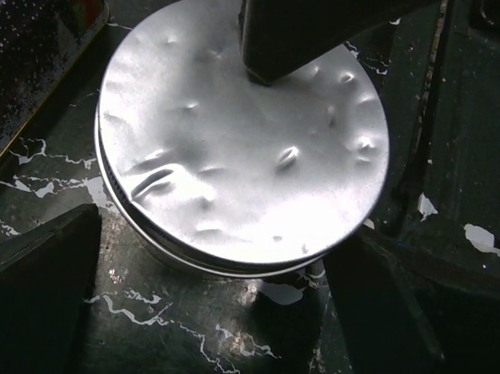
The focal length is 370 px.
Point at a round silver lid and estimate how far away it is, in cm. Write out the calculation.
Position in the image: (245, 162)
Edges: (106, 71), (375, 202)
Apparent size = sqrt((375 - 106)^2 + (202 - 71)^2) = 299 px
True size ≈ 7.8 cm
Depth = focal length * true size / apparent size = 370 * 7.8 / 299 = 9.7 cm
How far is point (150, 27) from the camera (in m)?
0.104
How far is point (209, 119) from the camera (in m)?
0.097
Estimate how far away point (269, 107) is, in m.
0.100
